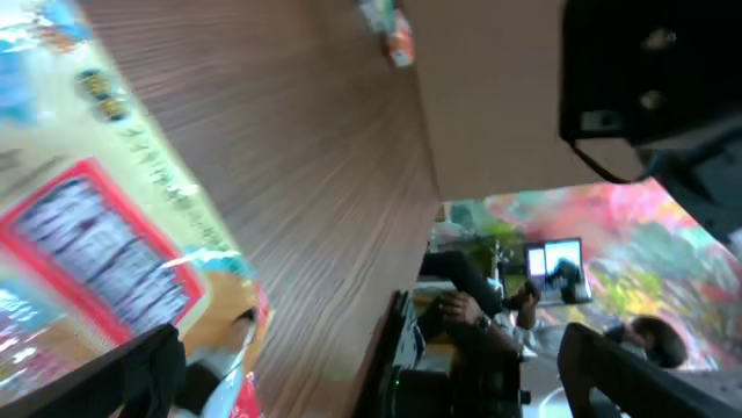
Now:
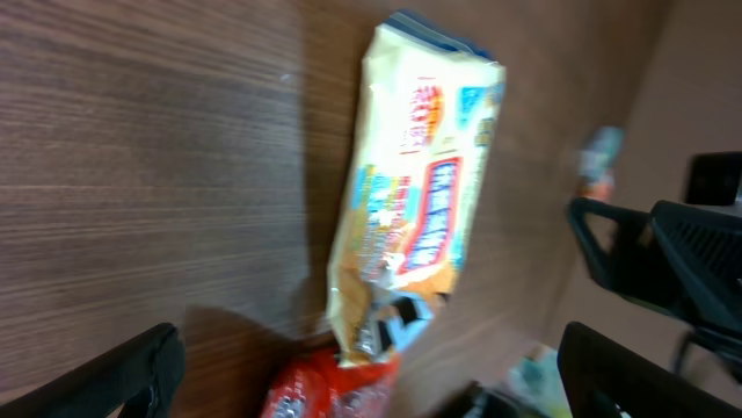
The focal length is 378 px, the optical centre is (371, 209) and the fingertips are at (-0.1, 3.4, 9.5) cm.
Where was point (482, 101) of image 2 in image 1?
[35, 48]
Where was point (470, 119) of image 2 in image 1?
[29, 99]
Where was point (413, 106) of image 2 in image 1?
out of view
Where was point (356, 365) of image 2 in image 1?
out of view
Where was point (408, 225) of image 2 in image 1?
[66, 325]
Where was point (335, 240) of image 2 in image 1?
out of view
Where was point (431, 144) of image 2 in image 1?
out of view
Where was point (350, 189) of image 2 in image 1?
out of view
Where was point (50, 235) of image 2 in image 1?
out of view
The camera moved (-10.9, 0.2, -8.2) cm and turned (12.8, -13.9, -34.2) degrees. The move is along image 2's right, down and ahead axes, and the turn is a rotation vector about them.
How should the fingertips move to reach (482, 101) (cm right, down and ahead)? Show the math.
Match in image 1: (35, 48)
Lens distortion: small
Corrected for the turn = (35, 48) rotated by (-12.8, 13.9, 34.2) degrees = (280, 49)
Disparity in x = 280 - 482 = -202 px
Pixels from centre = 280 - 371 = -91 px
Depth = (focal length · move right - pixels from centre · move ahead) / disparity = (378 · (-10.9) - (-91) · (-8.2)) / (-202) = (-4120.2 - 746.2) / (-202) = -4866.4 / (-202) = 24.1 cm
Right of the camera = (x - centre x) · depth / focal length = (482 - 371) · 24.1 / 378 = 7.1 cm
Down from the camera = (y - centre y) · depth / focal length = (101 - 209) · 24.1 / 378 = -6.9 cm
Offset = (right, down, depth) - fingertips = (7.1, -6.9, 24.1) - (-0.1, 3.4, 9.5) = (7.2, -10.3, 14.6) cm
Between the fingers? no
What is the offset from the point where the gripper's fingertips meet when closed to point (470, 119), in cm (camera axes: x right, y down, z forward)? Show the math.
Match in image 1: (29, 99)
Lens distortion: small
Corrected for the turn = (29, 99) rotated by (-12.8, 13.9, 34.2) degrees = (251, 78)
Disparity in x = 251 - 470 = -219 px
Pixels from centre = 251 - 371 = -120 px
Depth = (focal length · move right - pixels from centre · move ahead) / disparity = (378 · (-10.9) - (-120) · (-8.2)) / (-219) = (-4120.2 - 984) / (-219) = -5104.2 / (-219) = 23.3 cm
Right of the camera = (x - centre x) · depth / focal length = (470 - 371) · 23.3 / 378 = 6.1 cm
Down from the camera = (y - centre y) · depth / focal length = (119 - 209) · 23.3 / 378 = -5.5 cm
Offset = (right, down, depth) - fingertips = (6.1, -5.5, 23.3) - (-0.1, 3.4, 9.5) = (6.2, -8.9, 13.8) cm
Between the fingers? no
